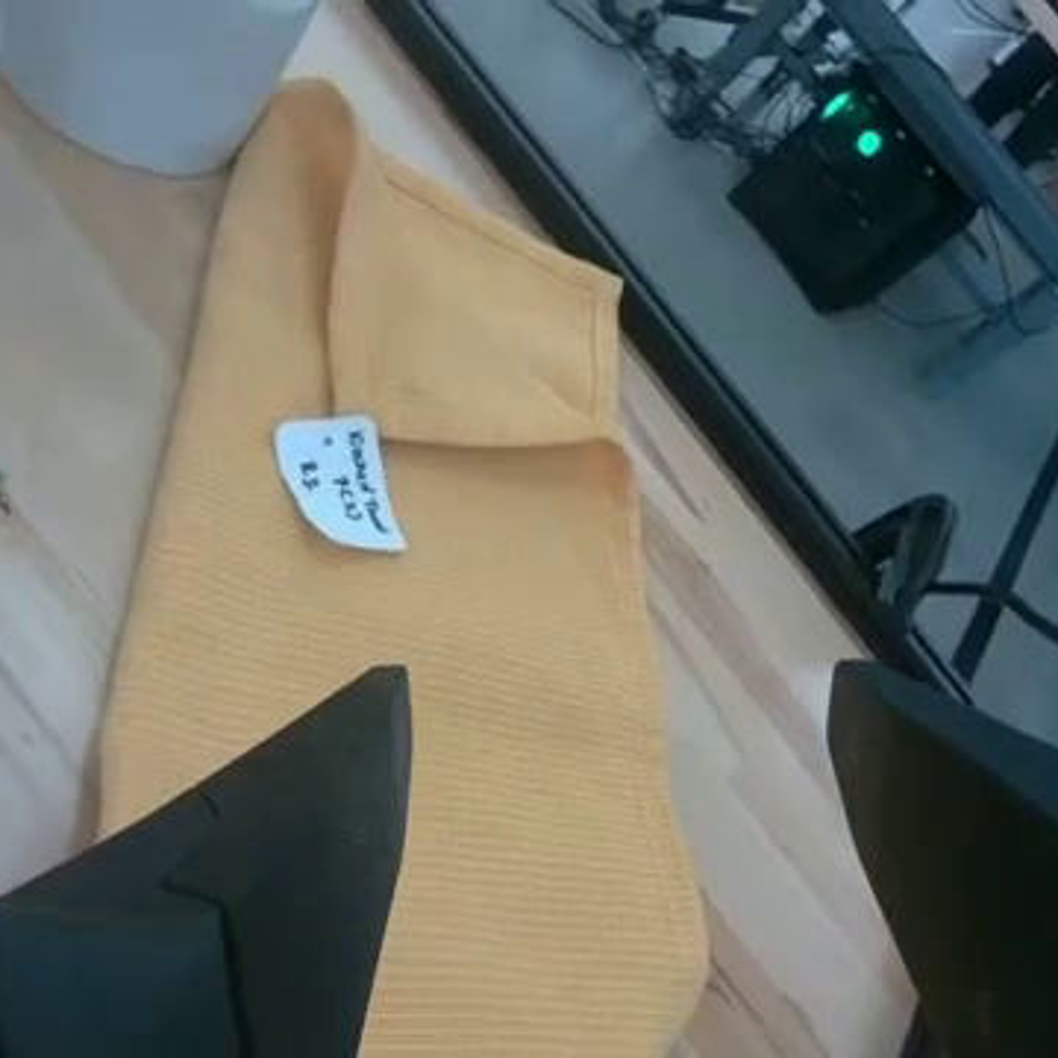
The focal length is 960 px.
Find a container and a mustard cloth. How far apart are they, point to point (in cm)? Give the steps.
Container: pixel (148, 74), depth ~ 31.6 cm
Mustard cloth: pixel (395, 310), depth ~ 35.3 cm
Difference across the image ~ 10.5 cm
Depth difference = 35.3 - 31.6 = 3.7 cm
Straight-line distance = sqrt(difference across the image**2 + depth difference**2) = sqrt(10.5**2 + 3.7**2) = 11.1 cm
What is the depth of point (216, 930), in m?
0.06
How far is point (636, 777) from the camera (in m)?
0.32
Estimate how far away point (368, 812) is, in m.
0.09
